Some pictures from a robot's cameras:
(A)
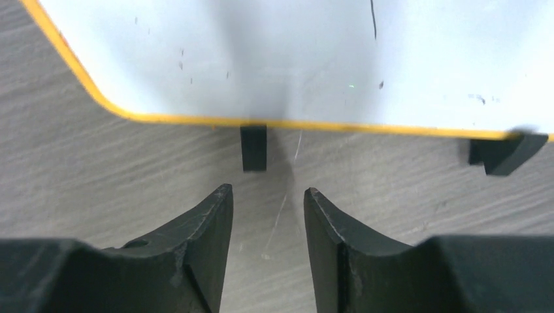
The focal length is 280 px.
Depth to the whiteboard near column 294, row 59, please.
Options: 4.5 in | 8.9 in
4.5 in
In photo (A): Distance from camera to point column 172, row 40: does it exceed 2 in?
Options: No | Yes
Yes
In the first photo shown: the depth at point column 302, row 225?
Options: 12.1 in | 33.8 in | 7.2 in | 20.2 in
7.2 in
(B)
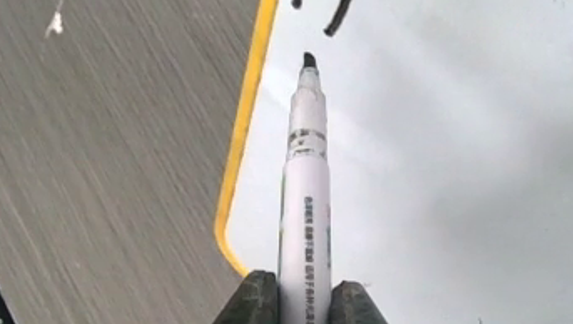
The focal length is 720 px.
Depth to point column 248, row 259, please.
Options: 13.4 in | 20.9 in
13.4 in
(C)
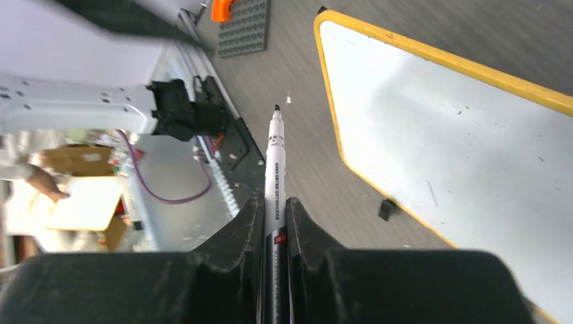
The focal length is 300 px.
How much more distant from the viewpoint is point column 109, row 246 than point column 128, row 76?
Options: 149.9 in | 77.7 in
77.7 in
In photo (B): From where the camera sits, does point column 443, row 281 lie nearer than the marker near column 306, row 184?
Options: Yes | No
No
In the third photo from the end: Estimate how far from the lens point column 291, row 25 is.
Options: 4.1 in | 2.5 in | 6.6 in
4.1 in
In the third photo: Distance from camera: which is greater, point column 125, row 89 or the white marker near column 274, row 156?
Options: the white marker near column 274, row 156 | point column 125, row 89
point column 125, row 89
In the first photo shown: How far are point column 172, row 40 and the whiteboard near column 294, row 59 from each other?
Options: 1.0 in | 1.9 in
1.9 in
